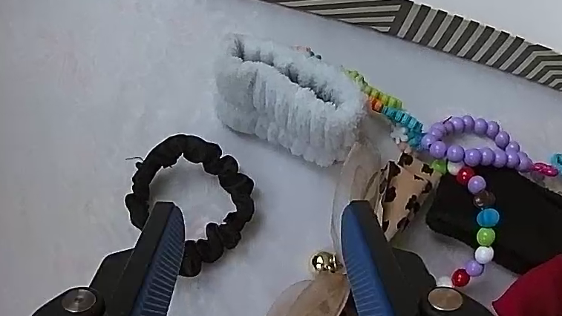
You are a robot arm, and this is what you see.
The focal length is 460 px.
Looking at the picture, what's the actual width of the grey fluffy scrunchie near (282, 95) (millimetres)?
48 millimetres
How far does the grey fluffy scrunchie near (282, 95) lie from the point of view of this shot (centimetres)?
21.4 centimetres
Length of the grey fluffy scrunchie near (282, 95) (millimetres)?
74 millimetres
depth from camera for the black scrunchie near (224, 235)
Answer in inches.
8.2 inches
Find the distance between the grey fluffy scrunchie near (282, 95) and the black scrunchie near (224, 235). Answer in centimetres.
7.2 centimetres
